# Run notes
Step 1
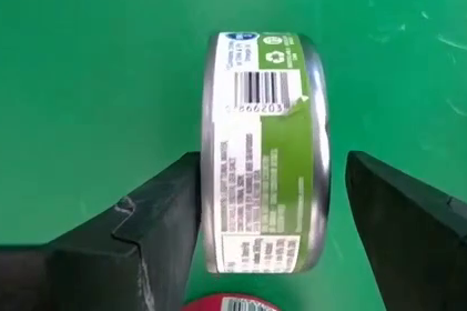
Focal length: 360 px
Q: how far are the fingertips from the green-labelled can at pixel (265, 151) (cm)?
2.0 centimeters.
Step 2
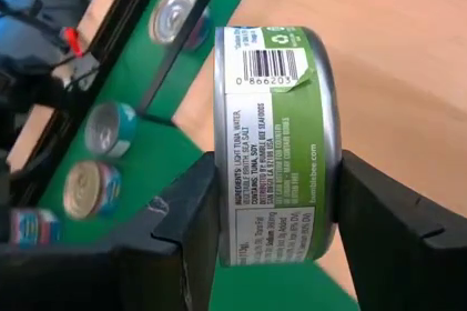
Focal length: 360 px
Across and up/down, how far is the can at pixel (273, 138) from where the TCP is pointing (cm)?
Left 0.4 centimeters / up 1.6 centimeters.
